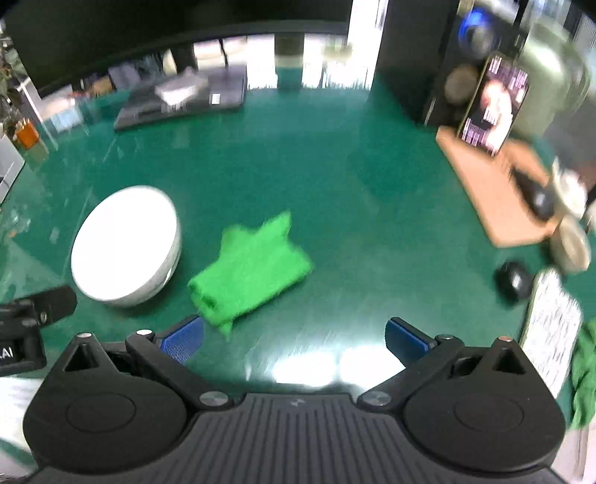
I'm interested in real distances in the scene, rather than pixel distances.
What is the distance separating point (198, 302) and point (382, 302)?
0.160m

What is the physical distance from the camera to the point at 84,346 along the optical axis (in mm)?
72

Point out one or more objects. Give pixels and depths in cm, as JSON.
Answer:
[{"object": "dark mouse", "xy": [514, 281], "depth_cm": 22.3}]

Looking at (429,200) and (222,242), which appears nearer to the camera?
(222,242)

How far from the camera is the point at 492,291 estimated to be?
0.246 meters

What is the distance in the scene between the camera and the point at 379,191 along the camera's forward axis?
302mm

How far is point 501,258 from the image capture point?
10.42 inches

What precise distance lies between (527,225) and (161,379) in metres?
0.428

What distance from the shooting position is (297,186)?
0.992ft

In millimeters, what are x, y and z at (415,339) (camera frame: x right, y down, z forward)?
(48, 35, 102)

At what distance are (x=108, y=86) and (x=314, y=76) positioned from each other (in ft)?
5.562

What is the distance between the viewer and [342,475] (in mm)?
35

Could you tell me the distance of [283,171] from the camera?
1.027 ft

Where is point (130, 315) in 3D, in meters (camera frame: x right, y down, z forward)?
(-0.161, 0.060, 0.230)

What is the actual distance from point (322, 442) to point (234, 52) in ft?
2.707

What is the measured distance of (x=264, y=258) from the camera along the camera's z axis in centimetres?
23.6

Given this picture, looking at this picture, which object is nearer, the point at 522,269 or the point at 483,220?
the point at 522,269

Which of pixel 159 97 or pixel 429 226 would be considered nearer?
pixel 429 226
